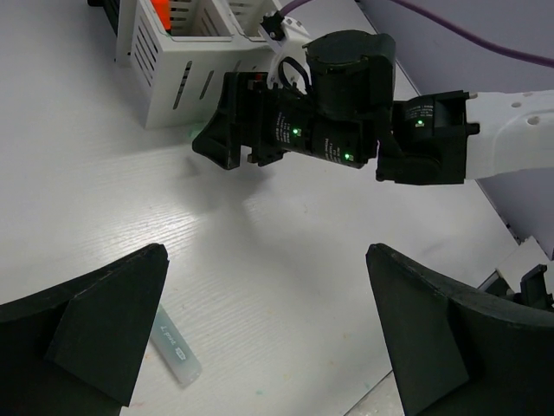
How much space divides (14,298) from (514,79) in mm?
881

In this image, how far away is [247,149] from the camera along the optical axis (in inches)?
18.64

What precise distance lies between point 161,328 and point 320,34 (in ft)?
2.08

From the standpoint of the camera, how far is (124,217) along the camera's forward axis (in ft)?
1.19

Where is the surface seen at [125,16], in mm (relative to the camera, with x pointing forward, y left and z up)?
(372, 170, 217)

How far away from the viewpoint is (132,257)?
122 mm

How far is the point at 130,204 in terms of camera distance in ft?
1.22

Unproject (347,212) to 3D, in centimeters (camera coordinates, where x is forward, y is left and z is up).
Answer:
(51.5, -10.3, 0.0)

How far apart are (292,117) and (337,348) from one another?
0.911 ft

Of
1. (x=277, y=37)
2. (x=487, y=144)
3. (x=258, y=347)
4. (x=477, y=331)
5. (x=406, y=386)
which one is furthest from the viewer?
(x=258, y=347)

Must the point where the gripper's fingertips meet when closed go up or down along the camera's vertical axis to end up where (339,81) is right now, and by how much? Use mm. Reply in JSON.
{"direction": "up", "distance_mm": 119}

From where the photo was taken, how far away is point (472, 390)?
7.1 centimetres

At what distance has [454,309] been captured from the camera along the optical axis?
0.08m

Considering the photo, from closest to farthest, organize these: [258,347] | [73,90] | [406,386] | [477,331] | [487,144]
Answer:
1. [477,331]
2. [406,386]
3. [487,144]
4. [258,347]
5. [73,90]

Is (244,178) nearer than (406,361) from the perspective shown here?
No

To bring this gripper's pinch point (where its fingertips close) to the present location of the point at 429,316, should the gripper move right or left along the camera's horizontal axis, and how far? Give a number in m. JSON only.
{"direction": "right", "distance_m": 0.046}

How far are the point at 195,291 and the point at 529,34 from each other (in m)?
0.76

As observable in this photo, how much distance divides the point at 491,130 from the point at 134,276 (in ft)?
0.90

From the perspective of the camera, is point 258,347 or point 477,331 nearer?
point 477,331

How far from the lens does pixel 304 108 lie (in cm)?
33.3

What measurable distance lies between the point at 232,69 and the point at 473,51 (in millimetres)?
600

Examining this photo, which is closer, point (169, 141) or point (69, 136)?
point (69, 136)

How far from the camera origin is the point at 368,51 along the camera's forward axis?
0.26m

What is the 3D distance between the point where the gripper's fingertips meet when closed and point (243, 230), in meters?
0.28

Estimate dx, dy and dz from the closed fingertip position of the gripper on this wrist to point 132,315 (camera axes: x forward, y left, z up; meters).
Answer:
(-0.033, 0.045, -0.019)

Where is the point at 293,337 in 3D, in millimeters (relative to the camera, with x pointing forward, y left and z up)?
(393, -16, -145)

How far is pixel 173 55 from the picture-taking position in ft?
1.07
